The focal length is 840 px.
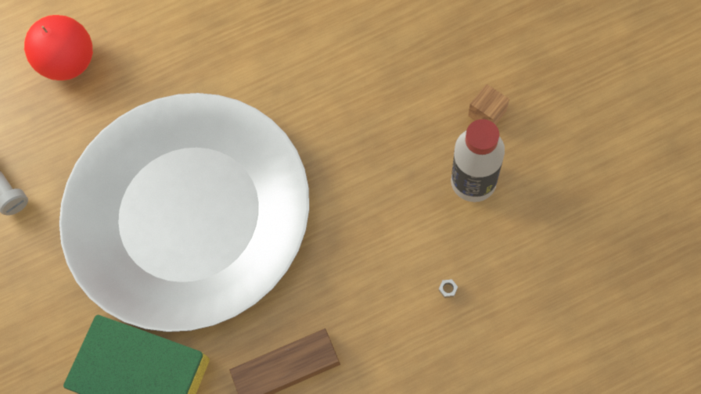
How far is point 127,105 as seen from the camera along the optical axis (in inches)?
36.32

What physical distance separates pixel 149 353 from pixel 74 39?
34.9 cm

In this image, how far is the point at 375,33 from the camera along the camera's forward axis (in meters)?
0.933

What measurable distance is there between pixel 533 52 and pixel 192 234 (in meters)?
0.416

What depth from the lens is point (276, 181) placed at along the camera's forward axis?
2.842ft

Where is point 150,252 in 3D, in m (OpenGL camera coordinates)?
(-0.205, -0.057, -0.856)

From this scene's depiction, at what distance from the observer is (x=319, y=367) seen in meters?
0.787

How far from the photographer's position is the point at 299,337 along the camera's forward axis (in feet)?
2.689

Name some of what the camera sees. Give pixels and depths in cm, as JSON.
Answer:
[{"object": "nut", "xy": [450, 283], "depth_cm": 82.2}, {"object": "bottle", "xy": [477, 161], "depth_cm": 77.2}, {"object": "sponge", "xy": [133, 363], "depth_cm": 78.8}, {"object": "block", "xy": [286, 365], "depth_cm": 79.0}]

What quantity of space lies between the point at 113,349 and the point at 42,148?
0.256 meters

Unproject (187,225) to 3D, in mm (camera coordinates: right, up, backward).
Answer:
(-169, -30, -864)

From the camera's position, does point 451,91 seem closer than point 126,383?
No

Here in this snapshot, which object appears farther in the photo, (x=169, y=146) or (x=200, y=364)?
(x=169, y=146)

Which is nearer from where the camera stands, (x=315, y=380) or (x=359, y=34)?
(x=315, y=380)

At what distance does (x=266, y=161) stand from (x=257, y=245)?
9.1 centimetres

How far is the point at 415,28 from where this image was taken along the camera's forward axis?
0.932 m

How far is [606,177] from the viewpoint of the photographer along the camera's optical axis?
85.5 centimetres

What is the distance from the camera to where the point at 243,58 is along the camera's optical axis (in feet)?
3.063
